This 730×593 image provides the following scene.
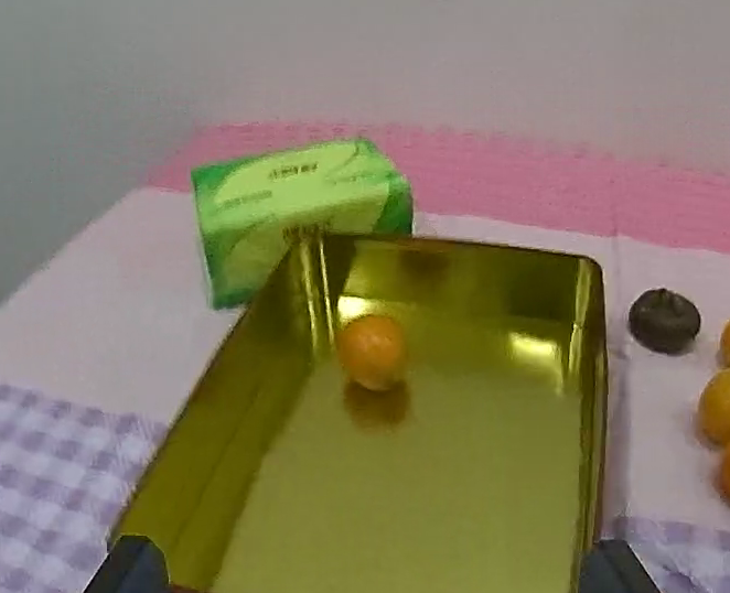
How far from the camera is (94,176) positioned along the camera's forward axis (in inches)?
32.03

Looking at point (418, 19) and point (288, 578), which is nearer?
point (288, 578)

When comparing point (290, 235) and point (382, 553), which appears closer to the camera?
point (382, 553)

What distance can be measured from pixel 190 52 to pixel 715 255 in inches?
21.18

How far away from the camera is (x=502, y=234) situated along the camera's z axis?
0.480 meters

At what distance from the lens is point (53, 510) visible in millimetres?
304

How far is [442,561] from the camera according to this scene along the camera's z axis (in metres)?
0.270

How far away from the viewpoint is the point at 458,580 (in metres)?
0.262

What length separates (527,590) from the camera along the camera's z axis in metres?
0.255

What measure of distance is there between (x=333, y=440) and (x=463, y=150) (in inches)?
13.82

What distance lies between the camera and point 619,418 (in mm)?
323

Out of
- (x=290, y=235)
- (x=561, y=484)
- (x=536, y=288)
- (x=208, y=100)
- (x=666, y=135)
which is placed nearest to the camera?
(x=561, y=484)

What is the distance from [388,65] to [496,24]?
4.35 inches

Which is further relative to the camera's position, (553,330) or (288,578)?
(553,330)

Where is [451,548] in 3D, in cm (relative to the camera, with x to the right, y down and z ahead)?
(3.7, 10.7, 27.5)

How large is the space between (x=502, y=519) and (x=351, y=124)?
1.534ft

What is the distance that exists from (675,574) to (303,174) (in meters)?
0.315

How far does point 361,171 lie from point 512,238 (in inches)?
4.76

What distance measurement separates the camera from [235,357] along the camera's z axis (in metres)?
0.328

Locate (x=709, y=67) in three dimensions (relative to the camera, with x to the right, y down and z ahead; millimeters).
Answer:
(292, -202, 505)

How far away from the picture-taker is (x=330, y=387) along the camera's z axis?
363mm

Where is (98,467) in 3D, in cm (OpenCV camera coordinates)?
(-13.9, 8.7, 32.6)

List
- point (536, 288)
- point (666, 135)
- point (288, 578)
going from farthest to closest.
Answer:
point (666, 135) → point (536, 288) → point (288, 578)
